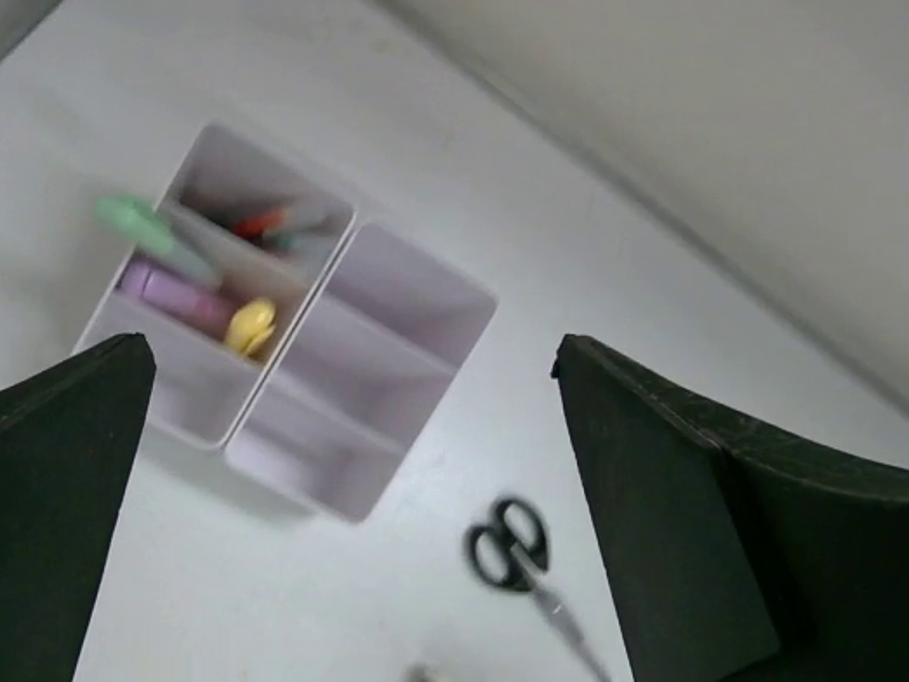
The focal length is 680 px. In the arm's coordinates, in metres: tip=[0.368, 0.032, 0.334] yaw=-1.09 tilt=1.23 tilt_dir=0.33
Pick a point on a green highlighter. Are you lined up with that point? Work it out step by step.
Green highlighter: pixel (138, 218)
Spot straight below the gripper: (194, 438)
Error right in the picture ≈ -0.044 m
Error up in the picture ≈ 0.089 m
Picture right, in the arm's axes = (cos(yaw), sin(yaw)) = (cos(-1.09), sin(-1.09)) = (0.462, -0.887)
Picture up, in the arm's axes = (-sin(yaw), cos(yaw)) = (0.887, 0.462)
Move = error right × picture right + error up × picture up = -0.044 × (0.462, -0.887) + 0.089 × (0.887, 0.462) = (0.059, 0.080) m
Goal = tip + move = (0.368, 0.032) + (0.059, 0.080) = (0.427, 0.112) m
Distance to move = √(0.059² + 0.080²) = 0.099 m
Lined up (within 0.02 m)? 0.099 ≥ 0.02, so no
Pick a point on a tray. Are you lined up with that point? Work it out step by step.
Tray: pixel (334, 484)
Spot straight below the gripper: (194, 438)
Error right in the picture ≈ 0.102 m
Error up in the picture ≈ -0.024 m
Picture right, in the arm's axes = (cos(yaw), sin(yaw)) = (cos(-1.09), sin(-1.09)) = (0.462, -0.887)
Picture up, in the arm's axes = (-sin(yaw), cos(yaw)) = (0.887, 0.462)
Move = error right × picture right + error up × picture up = 0.102 × (0.462, -0.887) + (-0.024) × (0.887, 0.462) = (0.026, -0.102) m
Goal = tip + move = (0.368, 0.032) + (0.026, -0.102) = (0.394, -0.070) m
Distance to move = √(0.026² + (-0.102)²) = 0.105 m
Lined up (within 0.02 m)? 0.105 ≥ 0.02, so no
